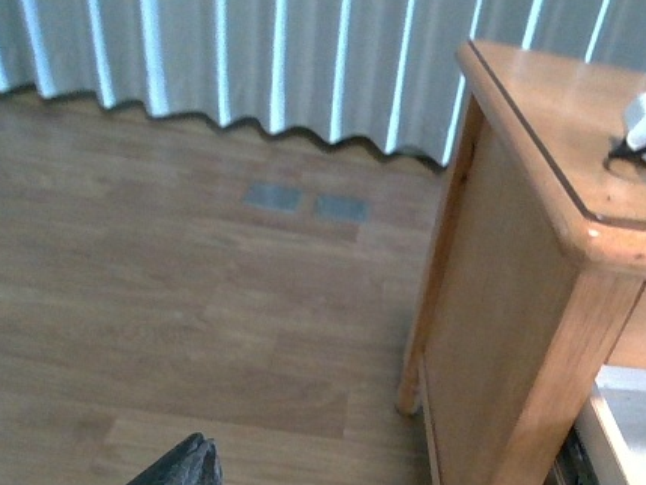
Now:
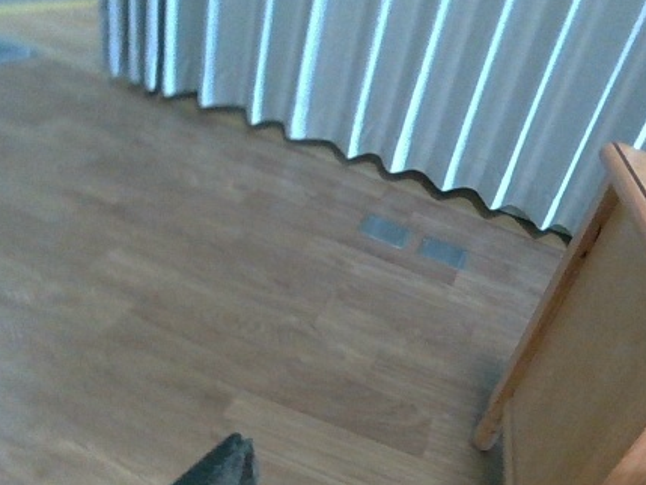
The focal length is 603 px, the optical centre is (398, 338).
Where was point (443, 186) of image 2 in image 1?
[330, 137]
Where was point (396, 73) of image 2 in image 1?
[251, 21]
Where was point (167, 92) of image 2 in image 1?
[0, 88]
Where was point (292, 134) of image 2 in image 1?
[154, 111]
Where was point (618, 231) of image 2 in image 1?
[490, 142]
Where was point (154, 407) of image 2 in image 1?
[18, 451]
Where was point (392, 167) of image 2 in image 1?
[271, 127]
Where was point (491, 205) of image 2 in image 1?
[385, 148]
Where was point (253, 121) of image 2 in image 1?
[107, 104]
